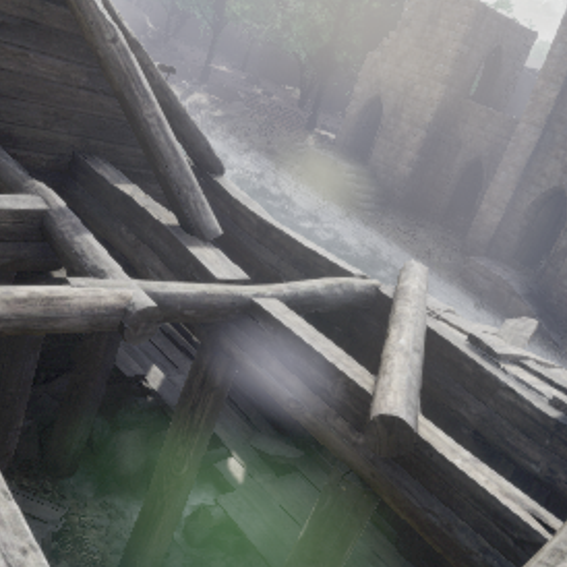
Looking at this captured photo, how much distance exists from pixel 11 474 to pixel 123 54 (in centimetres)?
672

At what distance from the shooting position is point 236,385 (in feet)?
38.3

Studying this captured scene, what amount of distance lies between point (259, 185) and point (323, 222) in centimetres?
429

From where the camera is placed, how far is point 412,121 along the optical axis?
3433 centimetres

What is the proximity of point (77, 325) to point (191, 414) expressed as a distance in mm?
2705

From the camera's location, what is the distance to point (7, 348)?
838 centimetres

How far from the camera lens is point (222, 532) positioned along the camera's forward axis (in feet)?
36.5

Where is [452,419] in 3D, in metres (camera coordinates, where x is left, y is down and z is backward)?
(-2.25, 1.78, -8.76)

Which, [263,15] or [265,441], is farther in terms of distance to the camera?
[263,15]

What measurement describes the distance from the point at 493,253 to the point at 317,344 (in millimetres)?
25827

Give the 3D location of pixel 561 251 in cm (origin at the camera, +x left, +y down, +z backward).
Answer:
(-1215, -144, -2841)

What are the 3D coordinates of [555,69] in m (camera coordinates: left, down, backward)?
(-11.99, -9.45, -28.41)

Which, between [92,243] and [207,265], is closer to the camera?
[92,243]

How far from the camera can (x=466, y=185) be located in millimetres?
36810

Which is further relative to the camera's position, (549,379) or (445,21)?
(445,21)

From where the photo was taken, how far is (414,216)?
34792mm

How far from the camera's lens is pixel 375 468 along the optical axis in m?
6.38

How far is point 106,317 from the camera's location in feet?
20.4

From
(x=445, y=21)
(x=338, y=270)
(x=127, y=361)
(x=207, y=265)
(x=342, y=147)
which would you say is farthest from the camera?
(x=342, y=147)

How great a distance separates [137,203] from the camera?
29.7 ft

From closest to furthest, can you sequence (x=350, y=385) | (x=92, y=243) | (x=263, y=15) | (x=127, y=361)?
(x=350, y=385) < (x=92, y=243) < (x=127, y=361) < (x=263, y=15)

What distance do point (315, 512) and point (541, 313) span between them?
75.0 feet

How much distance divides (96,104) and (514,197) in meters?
24.2
